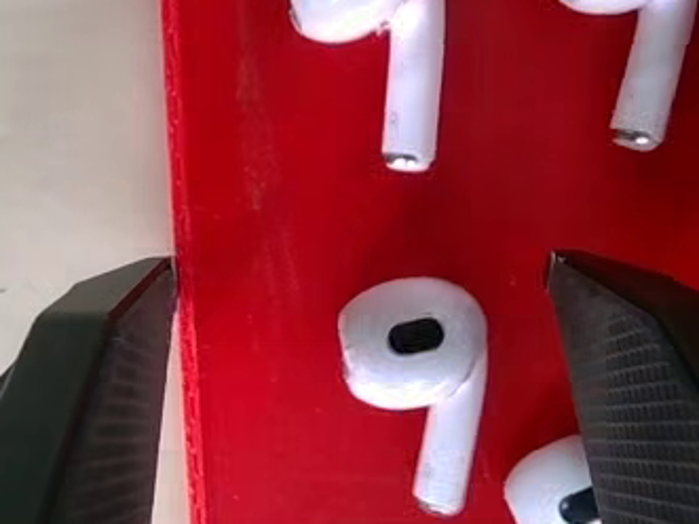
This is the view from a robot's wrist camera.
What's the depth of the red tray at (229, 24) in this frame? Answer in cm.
I'd say 11.1 cm.
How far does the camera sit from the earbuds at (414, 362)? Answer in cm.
10.6 cm.
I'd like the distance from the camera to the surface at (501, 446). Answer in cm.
Maybe 12.3 cm.
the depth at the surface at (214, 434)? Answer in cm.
Somewhere near 11.9 cm.
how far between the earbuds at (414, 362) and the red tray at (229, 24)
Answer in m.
Just about 0.051 m.
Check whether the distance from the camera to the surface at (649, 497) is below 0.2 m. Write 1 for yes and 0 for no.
1
